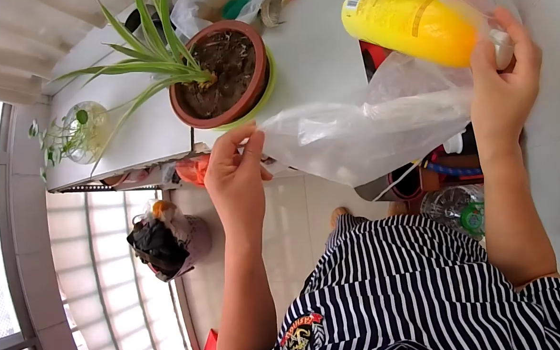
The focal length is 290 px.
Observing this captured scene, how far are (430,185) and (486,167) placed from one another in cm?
43.7

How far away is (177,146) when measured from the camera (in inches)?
25.36

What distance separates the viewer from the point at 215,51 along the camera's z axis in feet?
1.676

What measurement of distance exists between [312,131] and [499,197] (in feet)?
0.704

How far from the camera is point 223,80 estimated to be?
497 mm

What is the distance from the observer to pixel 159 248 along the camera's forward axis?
125.7 cm

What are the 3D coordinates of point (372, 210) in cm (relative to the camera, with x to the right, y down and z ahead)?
(40.6, 15.9, 123.9)

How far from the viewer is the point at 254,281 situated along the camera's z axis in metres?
0.332

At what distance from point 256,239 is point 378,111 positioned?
0.196 metres

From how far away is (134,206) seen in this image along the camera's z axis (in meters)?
1.371

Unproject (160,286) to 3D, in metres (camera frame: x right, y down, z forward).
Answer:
(-0.695, 0.603, 1.456)

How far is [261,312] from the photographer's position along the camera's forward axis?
33.6cm

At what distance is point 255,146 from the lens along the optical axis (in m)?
0.343

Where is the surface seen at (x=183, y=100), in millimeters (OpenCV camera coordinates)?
(-184, -139, 519)

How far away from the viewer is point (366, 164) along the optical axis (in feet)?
1.159
